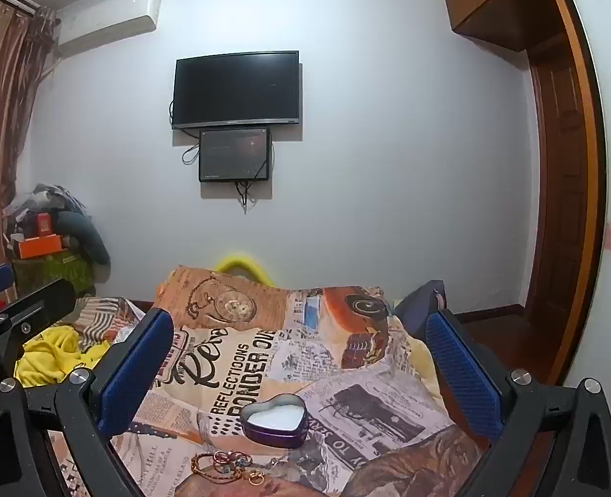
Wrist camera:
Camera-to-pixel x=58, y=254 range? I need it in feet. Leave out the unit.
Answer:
4.2
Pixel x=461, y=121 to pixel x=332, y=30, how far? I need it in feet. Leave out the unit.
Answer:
3.2
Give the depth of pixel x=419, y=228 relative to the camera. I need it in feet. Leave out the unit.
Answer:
5.7
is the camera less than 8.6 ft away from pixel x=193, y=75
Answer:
Yes.
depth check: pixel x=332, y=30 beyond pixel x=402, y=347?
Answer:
Yes.
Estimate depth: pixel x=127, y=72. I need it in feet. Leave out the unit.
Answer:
4.7
